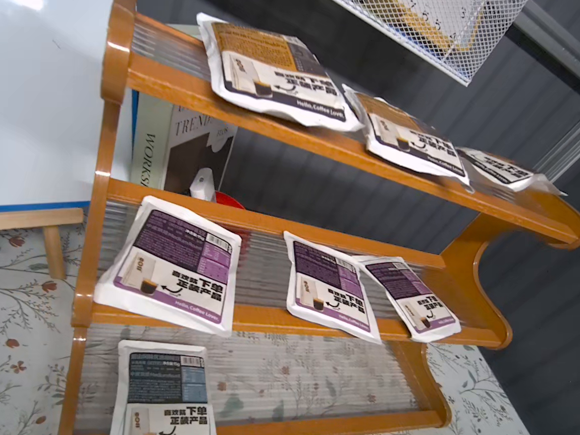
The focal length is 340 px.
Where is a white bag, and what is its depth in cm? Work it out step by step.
Location: (170, 275)
Opposite edges: (122, 249), (235, 280)
Apparent span = √((235 − 122)² + (280 − 249)²) = 117 px
True span ≈ 9.1 cm
Distance = focal length × true span ÷ apparent span = 340 × 9.1 ÷ 117 = 26.4 cm
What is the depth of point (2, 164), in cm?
32.0
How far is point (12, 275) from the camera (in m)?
0.383
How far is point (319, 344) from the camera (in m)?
0.513
